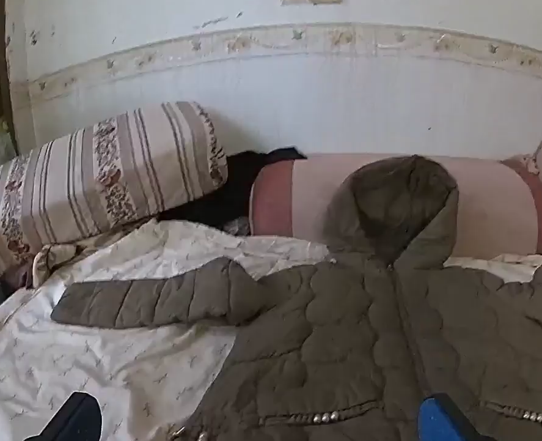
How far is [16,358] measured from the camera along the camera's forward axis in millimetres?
461

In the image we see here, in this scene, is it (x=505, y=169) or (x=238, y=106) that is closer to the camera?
(x=505, y=169)

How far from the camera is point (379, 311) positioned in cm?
53.7

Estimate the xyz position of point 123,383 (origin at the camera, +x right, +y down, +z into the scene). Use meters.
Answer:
(-0.182, 0.194, 0.404)

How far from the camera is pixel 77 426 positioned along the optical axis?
0.262ft

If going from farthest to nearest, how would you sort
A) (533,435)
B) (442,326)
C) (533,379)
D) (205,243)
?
(205,243)
(442,326)
(533,379)
(533,435)

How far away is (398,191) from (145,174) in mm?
560

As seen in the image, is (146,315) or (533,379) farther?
(146,315)

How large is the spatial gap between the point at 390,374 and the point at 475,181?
0.656 metres

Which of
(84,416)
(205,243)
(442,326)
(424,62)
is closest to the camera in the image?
(84,416)

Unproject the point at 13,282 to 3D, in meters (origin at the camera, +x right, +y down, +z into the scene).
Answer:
(-0.626, 0.124, 0.752)

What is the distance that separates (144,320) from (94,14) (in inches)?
42.99

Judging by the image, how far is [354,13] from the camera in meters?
0.995

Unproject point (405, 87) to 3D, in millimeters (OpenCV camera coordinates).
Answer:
(398, -411, 1037)

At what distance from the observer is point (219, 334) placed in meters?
0.541

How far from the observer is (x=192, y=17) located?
1.046 meters

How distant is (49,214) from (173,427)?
2.151 ft

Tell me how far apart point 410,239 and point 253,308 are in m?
0.397

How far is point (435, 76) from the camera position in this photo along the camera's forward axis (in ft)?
3.325

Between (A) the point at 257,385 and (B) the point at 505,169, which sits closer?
(A) the point at 257,385

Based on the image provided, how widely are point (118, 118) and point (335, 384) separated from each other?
902mm

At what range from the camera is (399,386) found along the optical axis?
377 millimetres

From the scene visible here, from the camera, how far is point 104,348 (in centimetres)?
49.9
